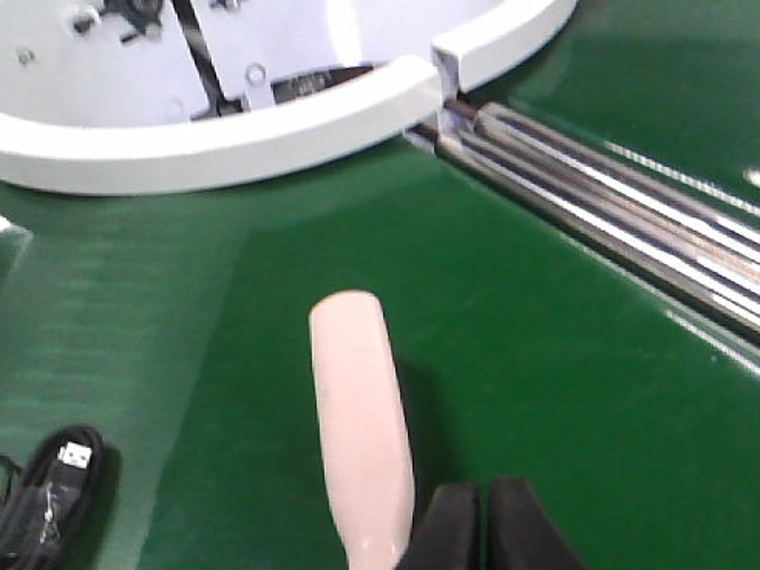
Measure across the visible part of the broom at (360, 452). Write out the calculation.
Real size ~ 3.9 cm
Edges: (321, 458), (410, 446)
Apparent size = sqrt((410 - 321)**2 + (458 - 446)**2) = 90 px
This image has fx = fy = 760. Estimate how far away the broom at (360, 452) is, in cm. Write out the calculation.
Distance = focal length * real size / apparent size = 760 * 3.9 / 90 = 32.9 cm
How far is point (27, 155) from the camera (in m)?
0.560
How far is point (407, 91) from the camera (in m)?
0.584
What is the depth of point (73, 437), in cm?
39.5
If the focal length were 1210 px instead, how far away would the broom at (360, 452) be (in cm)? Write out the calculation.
Distance = focal length * real size / apparent size = 1210 * 3.9 / 90 = 52.4 cm
